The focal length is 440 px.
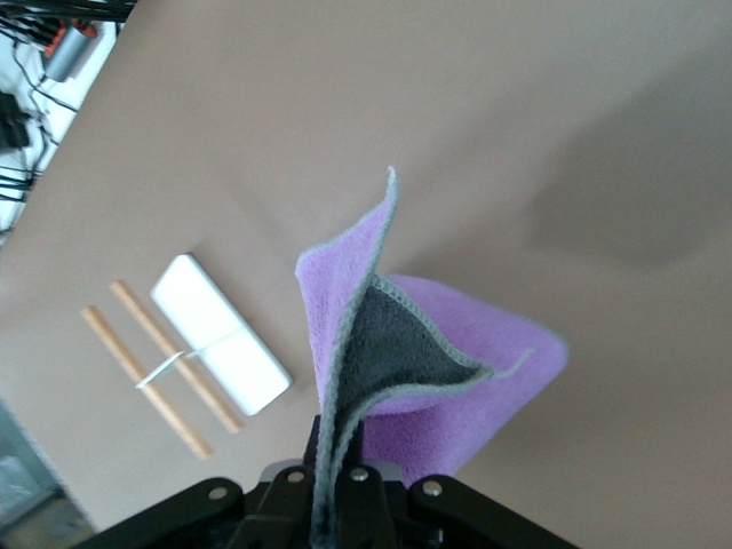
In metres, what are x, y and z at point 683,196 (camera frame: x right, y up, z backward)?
(0.262, 0.067, -0.365)

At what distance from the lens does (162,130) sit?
0.571 meters

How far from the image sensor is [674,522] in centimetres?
44.1

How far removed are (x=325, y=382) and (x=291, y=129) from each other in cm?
38.0

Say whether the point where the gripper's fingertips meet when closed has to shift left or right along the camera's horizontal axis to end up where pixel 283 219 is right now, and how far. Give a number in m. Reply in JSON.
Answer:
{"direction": "left", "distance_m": 0.093}

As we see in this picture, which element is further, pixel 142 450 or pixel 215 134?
pixel 142 450

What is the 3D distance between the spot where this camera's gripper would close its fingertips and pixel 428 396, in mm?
57

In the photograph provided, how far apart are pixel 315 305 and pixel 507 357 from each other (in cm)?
10.5

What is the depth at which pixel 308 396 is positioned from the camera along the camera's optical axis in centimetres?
59.9

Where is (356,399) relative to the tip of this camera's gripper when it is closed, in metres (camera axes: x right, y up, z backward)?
(0.005, 0.004, -0.036)

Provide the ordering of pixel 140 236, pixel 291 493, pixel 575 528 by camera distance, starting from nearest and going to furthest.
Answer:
pixel 291 493 → pixel 575 528 → pixel 140 236

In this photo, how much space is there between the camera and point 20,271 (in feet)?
2.636

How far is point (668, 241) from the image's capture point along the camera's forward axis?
37.9cm

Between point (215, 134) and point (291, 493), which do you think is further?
point (215, 134)

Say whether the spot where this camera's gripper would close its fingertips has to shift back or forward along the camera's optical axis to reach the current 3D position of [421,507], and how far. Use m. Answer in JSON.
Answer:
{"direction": "back", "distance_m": 0.059}

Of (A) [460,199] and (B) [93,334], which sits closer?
(A) [460,199]

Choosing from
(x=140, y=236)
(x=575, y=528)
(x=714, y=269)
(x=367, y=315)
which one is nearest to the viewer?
(x=367, y=315)

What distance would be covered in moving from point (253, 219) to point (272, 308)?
0.119 metres

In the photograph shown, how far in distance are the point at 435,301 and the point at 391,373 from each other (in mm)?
86

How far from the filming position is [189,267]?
612mm

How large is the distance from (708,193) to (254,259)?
1.568 feet

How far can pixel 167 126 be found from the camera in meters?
0.565

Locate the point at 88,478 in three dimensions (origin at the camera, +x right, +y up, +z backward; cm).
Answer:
(-59.7, -43.1, -93.3)

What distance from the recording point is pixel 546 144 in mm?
397

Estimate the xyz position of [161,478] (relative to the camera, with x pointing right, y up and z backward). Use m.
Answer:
(-0.382, -0.373, -0.809)

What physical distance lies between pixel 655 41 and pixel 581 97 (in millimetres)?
63

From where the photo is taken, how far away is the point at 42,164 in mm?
708
